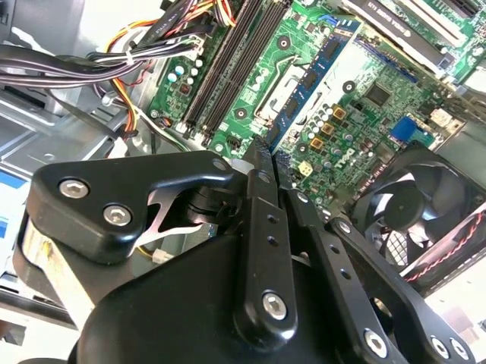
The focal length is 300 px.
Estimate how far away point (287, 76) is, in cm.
27.6
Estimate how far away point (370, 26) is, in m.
0.195
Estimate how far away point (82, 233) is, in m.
0.067
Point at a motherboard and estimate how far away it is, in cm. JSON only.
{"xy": [345, 81], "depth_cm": 28.1}
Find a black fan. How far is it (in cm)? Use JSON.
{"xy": [419, 199], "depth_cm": 22.7}
